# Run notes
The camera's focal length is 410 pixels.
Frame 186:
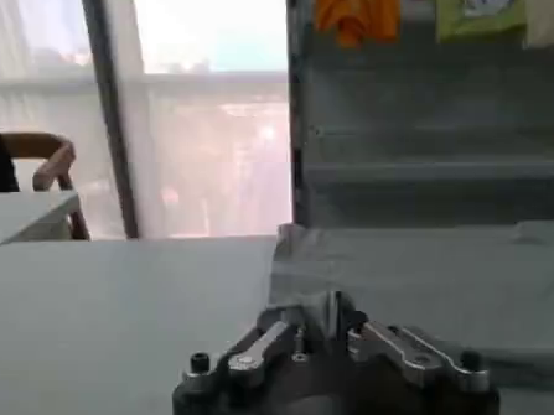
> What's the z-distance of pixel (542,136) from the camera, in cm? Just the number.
121
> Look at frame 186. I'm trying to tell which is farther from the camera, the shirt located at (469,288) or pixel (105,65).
pixel (105,65)
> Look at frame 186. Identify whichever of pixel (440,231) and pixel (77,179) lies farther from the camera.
pixel (77,179)
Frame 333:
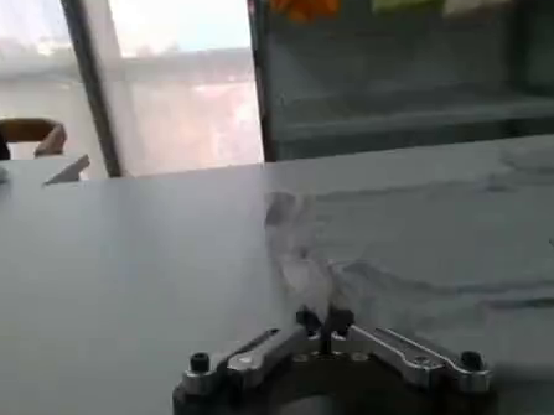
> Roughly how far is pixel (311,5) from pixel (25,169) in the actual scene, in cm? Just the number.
77
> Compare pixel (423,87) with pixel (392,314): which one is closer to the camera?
pixel (392,314)
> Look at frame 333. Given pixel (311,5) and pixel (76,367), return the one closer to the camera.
pixel (76,367)
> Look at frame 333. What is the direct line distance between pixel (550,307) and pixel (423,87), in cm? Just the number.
143
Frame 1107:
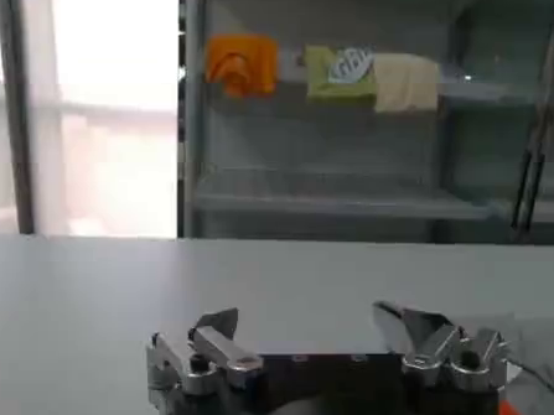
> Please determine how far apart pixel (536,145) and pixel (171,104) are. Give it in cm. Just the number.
128
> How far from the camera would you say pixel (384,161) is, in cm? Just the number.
157
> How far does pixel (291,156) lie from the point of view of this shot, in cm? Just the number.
153
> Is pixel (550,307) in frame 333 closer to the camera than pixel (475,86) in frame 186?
Yes
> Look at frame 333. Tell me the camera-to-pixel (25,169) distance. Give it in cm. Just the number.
79
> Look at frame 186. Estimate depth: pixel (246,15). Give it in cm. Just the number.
145
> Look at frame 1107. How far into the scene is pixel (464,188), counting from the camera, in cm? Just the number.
143
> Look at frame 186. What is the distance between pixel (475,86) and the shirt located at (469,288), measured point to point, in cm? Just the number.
113
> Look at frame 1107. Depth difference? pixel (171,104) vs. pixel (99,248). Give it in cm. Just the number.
109
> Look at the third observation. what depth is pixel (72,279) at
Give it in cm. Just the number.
46
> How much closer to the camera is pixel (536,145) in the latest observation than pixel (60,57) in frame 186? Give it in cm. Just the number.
48
